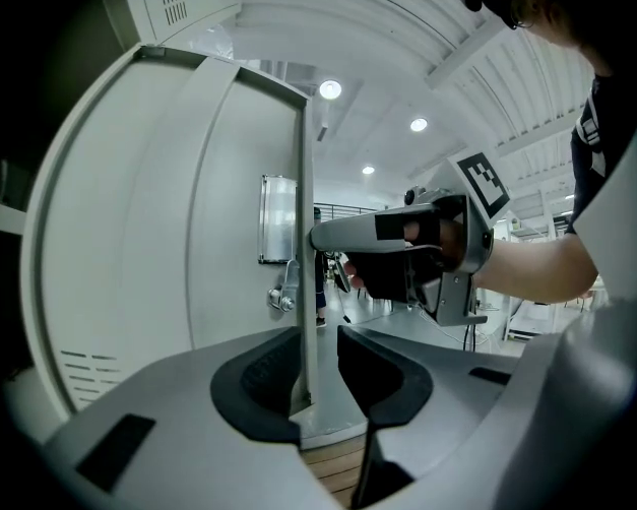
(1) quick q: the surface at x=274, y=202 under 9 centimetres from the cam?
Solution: no
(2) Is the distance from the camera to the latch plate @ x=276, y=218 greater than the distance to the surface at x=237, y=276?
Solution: yes
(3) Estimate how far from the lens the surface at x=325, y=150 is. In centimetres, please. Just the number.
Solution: 486.9
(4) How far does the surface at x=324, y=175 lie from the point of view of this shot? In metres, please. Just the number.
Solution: 6.233
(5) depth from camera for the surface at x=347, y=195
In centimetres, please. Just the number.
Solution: 643.7
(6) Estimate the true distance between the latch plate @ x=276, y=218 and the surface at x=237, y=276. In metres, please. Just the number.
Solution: 0.067
